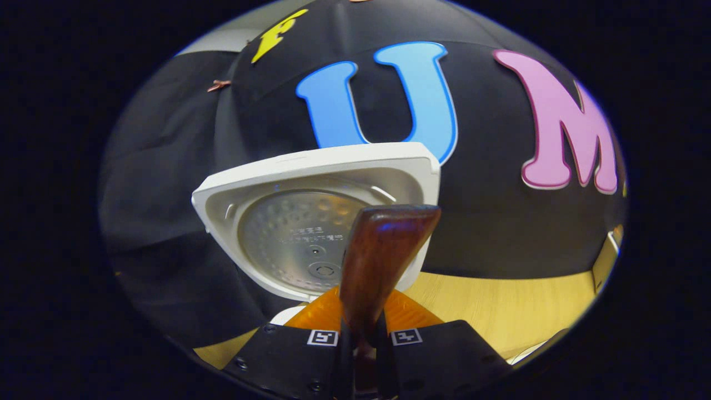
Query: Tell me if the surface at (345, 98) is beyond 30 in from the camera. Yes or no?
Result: No
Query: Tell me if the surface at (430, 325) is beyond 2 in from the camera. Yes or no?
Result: Yes
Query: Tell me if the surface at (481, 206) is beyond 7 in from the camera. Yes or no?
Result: Yes
